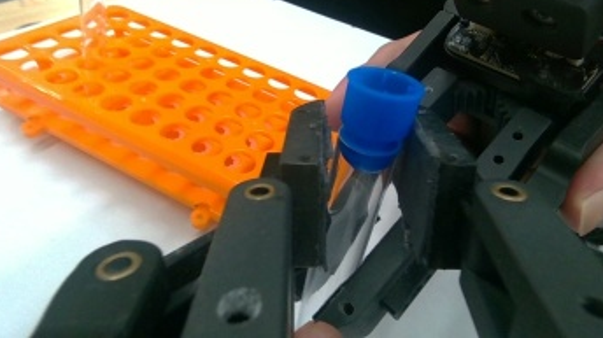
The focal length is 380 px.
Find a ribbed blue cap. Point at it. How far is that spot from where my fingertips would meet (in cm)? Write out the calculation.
Where the fingertips would meet: at (354, 134), depth: about 11.2 cm
Ribbed blue cap: at (384, 97), depth: about 8.2 cm
Forward = object depth - fingertip depth = 8.2 - 11.2 = -3.0 cm
Right of the fingertips: about 0.4 cm
Down from the fingertips: about -0.9 cm
Distance = sqrt(forward^2 + right^2 + down^2) = sqrt((-3.0)^2 + 0.4^2 + (-0.9)^2) = 3.2 cm
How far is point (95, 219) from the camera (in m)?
0.226
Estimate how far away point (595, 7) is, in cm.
9.3
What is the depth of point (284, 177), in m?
0.076
